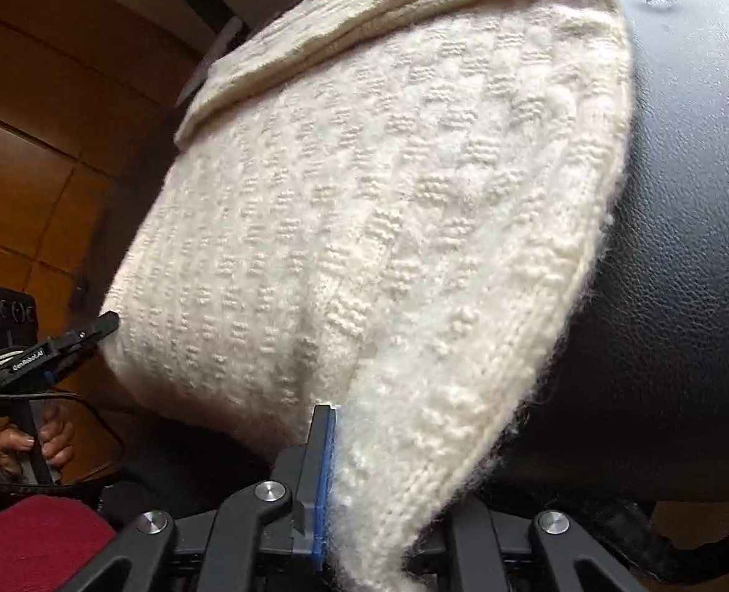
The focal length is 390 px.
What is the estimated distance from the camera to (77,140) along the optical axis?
3.251ft

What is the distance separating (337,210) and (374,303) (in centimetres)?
5.2

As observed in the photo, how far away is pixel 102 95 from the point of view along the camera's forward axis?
3.427 feet

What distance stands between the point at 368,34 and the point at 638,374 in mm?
233

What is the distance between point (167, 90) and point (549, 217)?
5.462ft

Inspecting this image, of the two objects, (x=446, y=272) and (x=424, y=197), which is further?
(x=424, y=197)

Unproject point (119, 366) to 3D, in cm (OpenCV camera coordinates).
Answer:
(-21.9, 6.1, 28.9)

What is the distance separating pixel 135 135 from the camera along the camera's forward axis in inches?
45.98

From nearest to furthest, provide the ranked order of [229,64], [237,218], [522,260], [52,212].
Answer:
[522,260], [237,218], [229,64], [52,212]

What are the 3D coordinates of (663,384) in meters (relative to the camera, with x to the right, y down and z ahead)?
(0.086, 0.024, 0.083)

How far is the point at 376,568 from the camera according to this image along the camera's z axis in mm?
69

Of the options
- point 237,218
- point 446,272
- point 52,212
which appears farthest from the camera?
point 52,212

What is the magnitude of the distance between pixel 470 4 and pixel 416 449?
0.218m

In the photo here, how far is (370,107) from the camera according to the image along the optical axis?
0.180 meters

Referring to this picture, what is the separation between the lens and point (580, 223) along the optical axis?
8.5 cm

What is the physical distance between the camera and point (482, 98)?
0.447 feet

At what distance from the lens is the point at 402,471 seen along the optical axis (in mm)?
80

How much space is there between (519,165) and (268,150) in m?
0.173

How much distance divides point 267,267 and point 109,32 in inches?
65.85

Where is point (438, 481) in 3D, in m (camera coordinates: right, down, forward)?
(0.016, 0.039, 0.073)

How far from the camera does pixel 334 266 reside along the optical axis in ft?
0.483

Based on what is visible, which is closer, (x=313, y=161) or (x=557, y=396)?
(x=557, y=396)
